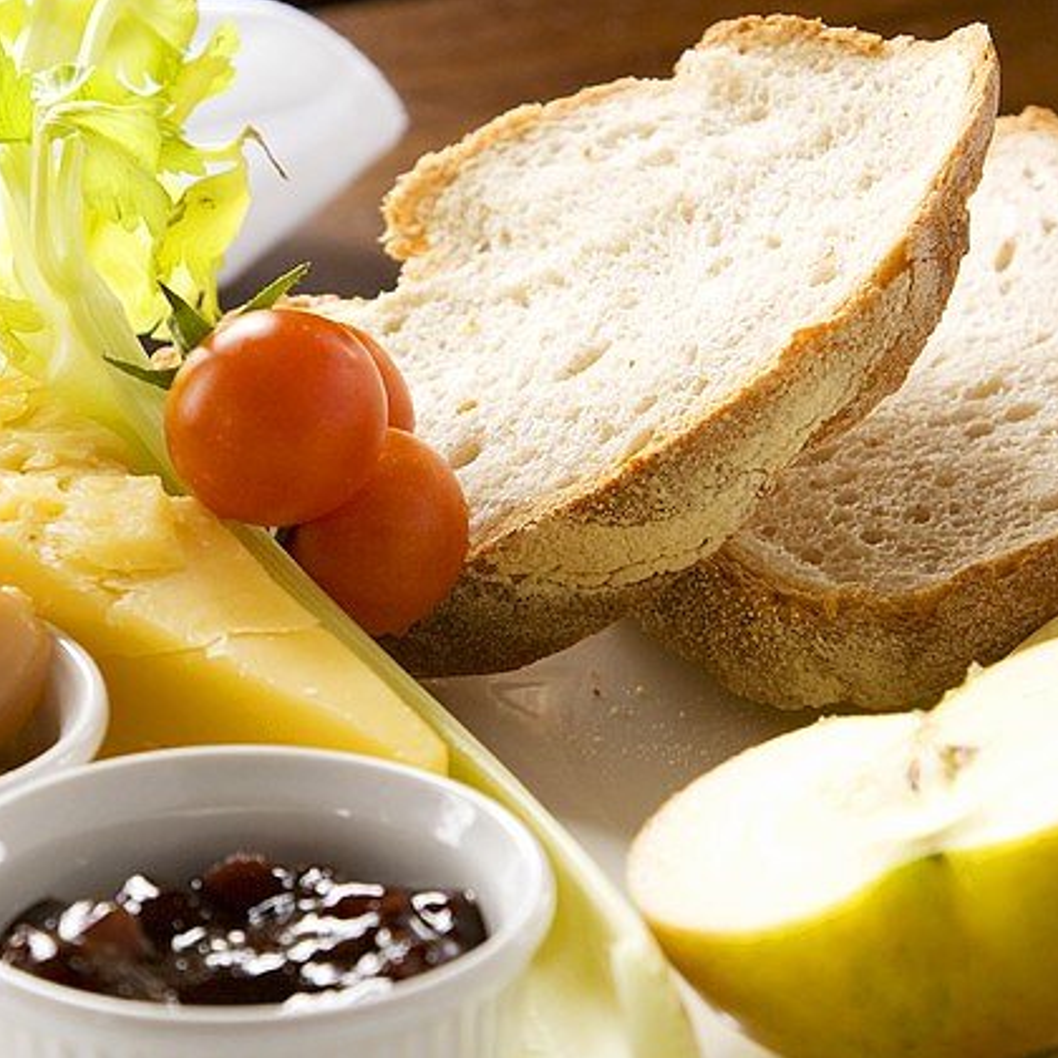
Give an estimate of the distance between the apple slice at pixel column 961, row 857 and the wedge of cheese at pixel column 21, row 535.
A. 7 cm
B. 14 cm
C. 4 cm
B. 14 cm
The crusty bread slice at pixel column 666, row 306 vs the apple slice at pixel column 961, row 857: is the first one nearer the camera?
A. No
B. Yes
A. No
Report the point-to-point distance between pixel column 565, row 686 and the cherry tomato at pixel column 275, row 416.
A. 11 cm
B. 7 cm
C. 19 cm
B. 7 cm
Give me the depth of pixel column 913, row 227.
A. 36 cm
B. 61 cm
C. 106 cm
B. 61 cm
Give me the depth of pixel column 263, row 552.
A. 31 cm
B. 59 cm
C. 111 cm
B. 59 cm
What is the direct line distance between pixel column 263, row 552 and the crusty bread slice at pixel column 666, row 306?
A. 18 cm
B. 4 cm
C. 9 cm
C. 9 cm
